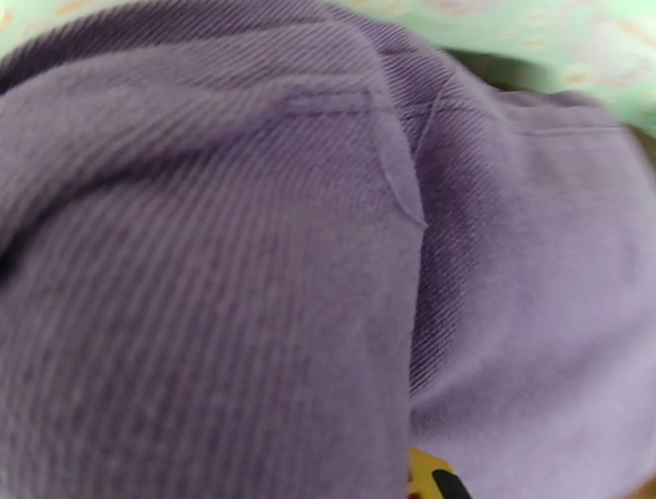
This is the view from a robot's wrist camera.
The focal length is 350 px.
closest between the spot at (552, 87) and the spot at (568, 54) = spot at (568, 54)
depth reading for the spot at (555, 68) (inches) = 6.1
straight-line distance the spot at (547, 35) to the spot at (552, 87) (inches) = 2.5
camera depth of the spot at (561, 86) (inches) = 6.9
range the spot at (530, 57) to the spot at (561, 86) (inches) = 1.9
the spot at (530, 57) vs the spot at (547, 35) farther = spot at (530, 57)
